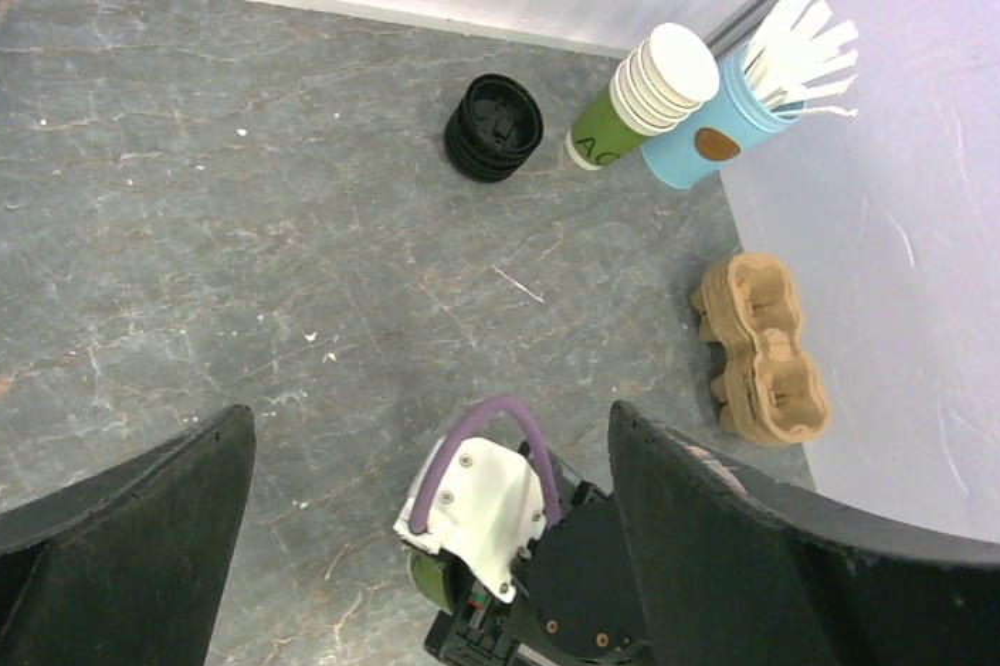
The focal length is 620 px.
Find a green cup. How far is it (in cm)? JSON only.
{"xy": [600, 138], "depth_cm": 68.4}
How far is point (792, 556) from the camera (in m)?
0.07
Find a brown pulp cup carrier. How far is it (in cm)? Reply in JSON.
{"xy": [766, 388], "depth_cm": 65.6}
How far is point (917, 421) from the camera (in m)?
0.69
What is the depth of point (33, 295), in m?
0.46
